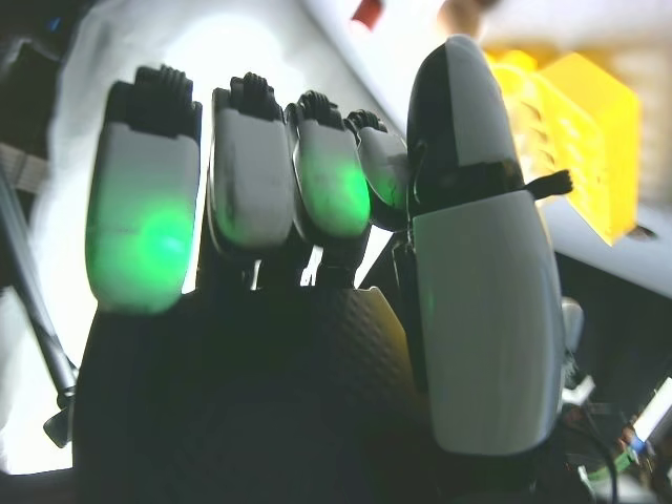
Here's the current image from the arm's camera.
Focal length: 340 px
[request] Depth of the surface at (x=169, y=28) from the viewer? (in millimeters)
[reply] 365
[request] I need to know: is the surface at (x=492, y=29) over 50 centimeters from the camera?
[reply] No
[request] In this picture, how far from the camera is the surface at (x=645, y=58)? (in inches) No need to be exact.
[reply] 9
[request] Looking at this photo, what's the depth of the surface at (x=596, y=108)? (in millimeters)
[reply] 255
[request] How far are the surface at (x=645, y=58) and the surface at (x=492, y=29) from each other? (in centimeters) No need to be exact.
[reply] 13
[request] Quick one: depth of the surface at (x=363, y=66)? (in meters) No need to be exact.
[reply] 0.50
